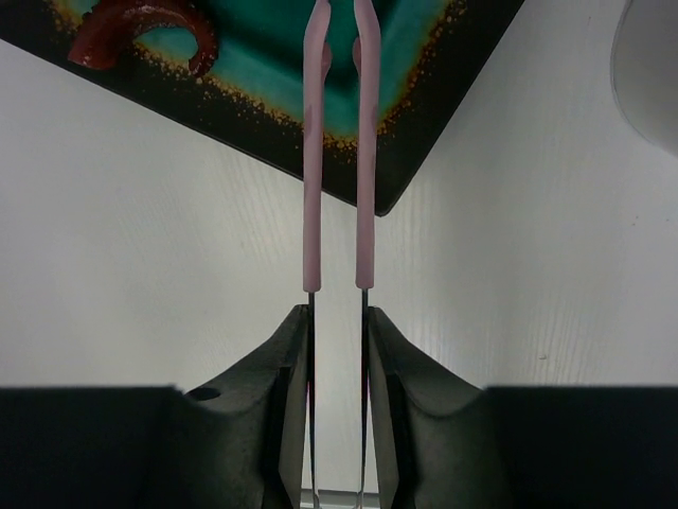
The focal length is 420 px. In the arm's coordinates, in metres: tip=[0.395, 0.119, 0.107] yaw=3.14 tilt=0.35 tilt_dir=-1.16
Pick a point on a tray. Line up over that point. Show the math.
Tray: at (408, 138)
Where the gripper would land: (365, 203)
Offset right in the image ~ 0.021 m
Offset up in the image ~ 0.042 m
Image right, in the arm's axes = (cos(yaw), sin(yaw)) = (cos(3.14), sin(3.14)) = (-1.000, 0.002)
Image up, in the arm's axes = (-sin(yaw), cos(yaw)) = (-0.002, -1.000)
Move = offset right * image right + offset up * image up = 0.021 * (-1.000, 0.002) + 0.042 * (-0.002, -1.000) = (-0.021, -0.042) m
Target = tip + move = (0.395, 0.119) + (-0.021, -0.042) = (0.374, 0.077) m
Distance to move = sqrt((-0.021)**2 + (-0.042)**2) = 0.047 m
Lined up before the move (within 0.02 m)? 0.047 >= 0.02, so no
